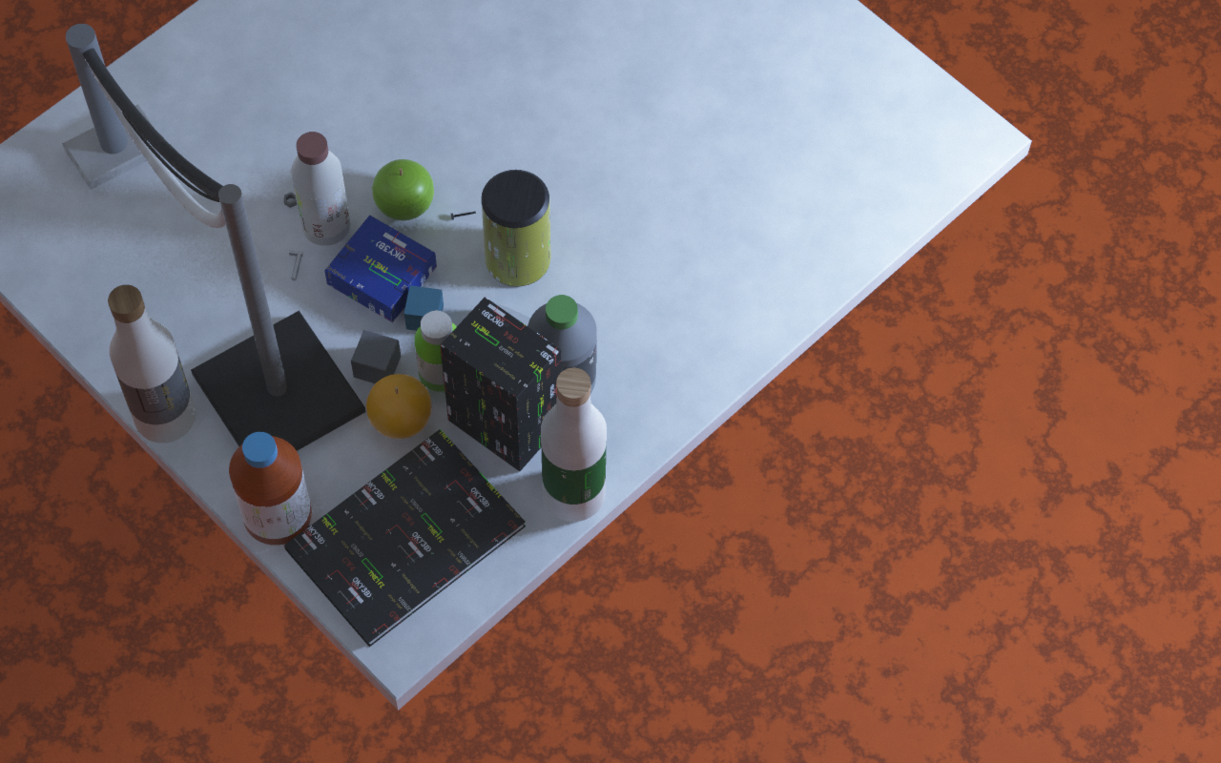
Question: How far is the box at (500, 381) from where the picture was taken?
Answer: 216 centimetres

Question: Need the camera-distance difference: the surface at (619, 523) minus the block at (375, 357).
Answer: 75 centimetres

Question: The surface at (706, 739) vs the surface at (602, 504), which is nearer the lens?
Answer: the surface at (602, 504)

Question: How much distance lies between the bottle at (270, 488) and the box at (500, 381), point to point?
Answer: 23 centimetres

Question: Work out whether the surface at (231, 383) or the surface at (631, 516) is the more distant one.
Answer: the surface at (631, 516)

